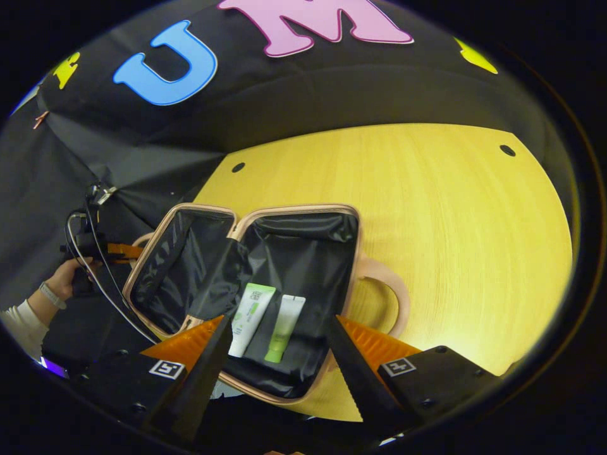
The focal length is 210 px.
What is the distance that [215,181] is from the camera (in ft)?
2.175

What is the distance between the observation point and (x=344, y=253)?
0.326 metres

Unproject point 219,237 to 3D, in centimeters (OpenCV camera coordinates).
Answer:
(-17.0, 2.2, 38.2)

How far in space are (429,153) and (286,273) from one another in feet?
1.530

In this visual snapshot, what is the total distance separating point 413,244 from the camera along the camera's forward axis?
1.020ft

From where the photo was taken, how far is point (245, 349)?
26.8cm

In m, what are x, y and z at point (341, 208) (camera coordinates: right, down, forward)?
(0.058, -0.032, 0.303)

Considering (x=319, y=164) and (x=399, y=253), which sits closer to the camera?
(x=399, y=253)

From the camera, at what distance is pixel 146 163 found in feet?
1.723

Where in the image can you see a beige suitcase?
[298, 208]

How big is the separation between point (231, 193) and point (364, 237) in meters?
0.426

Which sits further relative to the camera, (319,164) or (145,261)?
(319,164)

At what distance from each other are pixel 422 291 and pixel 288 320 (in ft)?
0.716

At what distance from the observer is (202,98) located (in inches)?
15.31

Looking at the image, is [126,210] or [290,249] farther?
[126,210]

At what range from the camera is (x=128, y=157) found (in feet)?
1.521

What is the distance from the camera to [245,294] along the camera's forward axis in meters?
0.318

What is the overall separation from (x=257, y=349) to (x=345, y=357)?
0.780ft

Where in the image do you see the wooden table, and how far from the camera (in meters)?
(437, 221), 0.315 meters
